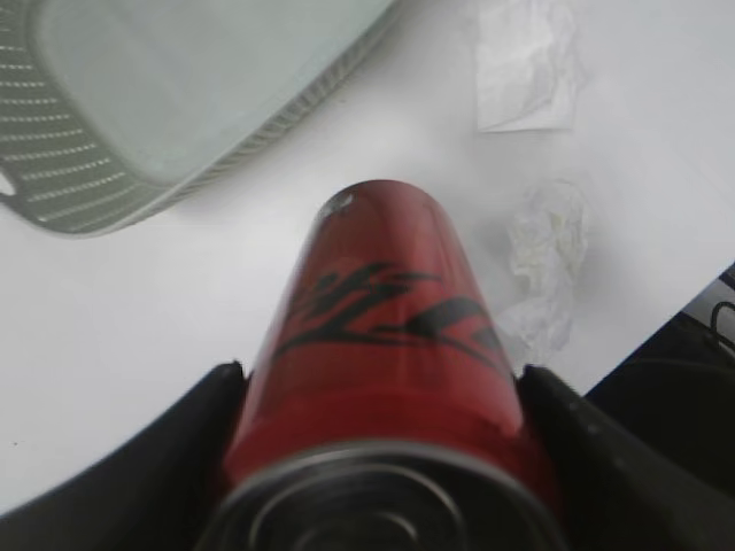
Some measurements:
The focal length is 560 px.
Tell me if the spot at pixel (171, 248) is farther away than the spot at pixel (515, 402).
Yes.
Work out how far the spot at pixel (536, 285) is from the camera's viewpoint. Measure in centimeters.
Its depth is about 29.1 cm.
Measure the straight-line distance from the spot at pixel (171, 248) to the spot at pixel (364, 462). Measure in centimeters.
Looks like 25.4 cm.
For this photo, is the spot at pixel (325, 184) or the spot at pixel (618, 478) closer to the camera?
That's the spot at pixel (618, 478).
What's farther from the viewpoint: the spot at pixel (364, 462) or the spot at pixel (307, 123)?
Probably the spot at pixel (307, 123).
